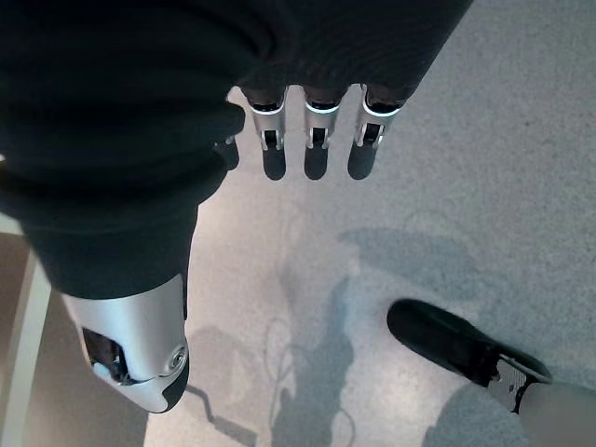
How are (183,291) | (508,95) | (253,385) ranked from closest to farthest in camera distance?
(183,291) → (508,95) → (253,385)

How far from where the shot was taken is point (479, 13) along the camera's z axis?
1.474ft

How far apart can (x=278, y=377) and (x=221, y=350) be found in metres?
0.119

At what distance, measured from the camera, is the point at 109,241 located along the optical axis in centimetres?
7.4

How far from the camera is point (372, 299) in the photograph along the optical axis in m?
0.464

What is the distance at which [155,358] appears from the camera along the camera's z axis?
0.103 meters

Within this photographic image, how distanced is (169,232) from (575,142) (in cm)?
53.2

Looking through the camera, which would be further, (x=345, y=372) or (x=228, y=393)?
(x=228, y=393)

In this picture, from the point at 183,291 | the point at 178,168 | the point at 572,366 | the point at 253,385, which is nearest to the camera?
the point at 178,168

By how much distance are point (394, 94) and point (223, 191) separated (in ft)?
1.652

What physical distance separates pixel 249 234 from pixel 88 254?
48.3 cm

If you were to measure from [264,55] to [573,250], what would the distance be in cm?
48.6

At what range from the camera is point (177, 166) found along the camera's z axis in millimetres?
68

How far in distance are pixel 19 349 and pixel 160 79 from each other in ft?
1.942

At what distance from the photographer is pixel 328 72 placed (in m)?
0.082

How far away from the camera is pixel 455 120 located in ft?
1.465

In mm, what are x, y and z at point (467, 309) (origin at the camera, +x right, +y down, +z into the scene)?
(256, 101, 416)

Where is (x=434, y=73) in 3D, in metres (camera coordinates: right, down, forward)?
(0.236, -0.258, 0.466)

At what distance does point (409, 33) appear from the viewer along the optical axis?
0.071 metres

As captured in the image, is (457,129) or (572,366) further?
(457,129)

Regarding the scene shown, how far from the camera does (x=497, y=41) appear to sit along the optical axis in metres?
0.436

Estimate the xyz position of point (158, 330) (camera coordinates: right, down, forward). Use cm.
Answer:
(-4.2, 3.1, 9.9)
